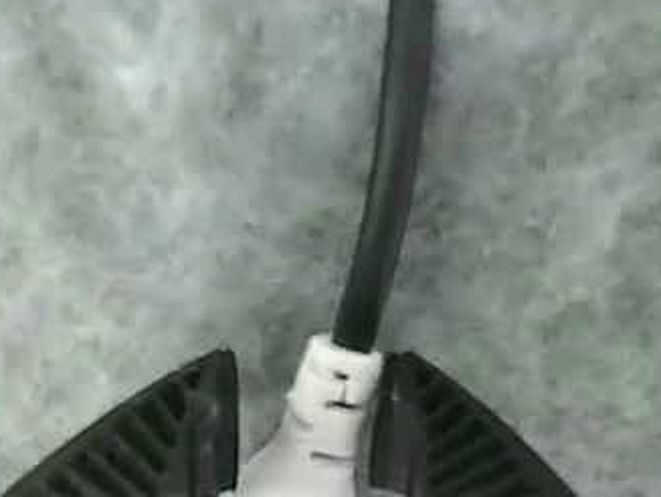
Q1. Estimate the camera's range to pixel (189, 344). Report lengths in centimetres.
A1. 12.4 centimeters.

Q2. Estimate the real-world distance between pixel (124, 249) and pixel (579, 475). Report lengths in centimetres.
A2. 7.1 centimeters.

Q3. Please tell me the depth of pixel (334, 409) as seen from the camera. Report lengths in centimetres.
A3. 11.7 centimeters.

Q4. How far would I have to move to get from pixel (334, 409) to pixel (342, 340) in a straight line? Report lengths in centimetres.
A4. 0.9 centimeters.

Q5. For this image, determine the depth of pixel (342, 340). Report lengths in centimetres.
A5. 11.7 centimeters.

Q6. Please estimate how far pixel (189, 344) lies from pixel (79, 342). Report lengths in centimetres.
A6. 1.5 centimeters.

Q7. Measured from the camera, is pixel (579, 475) farther than pixel (494, 437)? True or false?
A7. True.

Q8. What distance separates pixel (124, 249) from the camera? Report lengths in centimetres.
A8. 12.0 centimeters.

